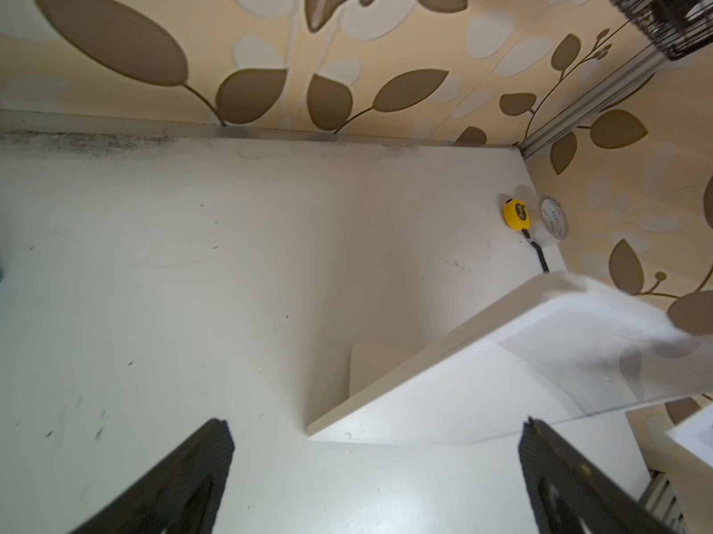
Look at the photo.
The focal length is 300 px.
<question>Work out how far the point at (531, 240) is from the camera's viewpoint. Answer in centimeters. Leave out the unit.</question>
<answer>59.9</answer>
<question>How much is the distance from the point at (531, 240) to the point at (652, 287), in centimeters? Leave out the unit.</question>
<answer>25.6</answer>
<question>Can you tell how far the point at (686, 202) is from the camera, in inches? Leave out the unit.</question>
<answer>20.0</answer>
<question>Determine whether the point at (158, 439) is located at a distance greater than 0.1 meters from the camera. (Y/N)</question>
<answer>Y</answer>
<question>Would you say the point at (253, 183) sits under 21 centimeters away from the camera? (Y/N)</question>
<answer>N</answer>
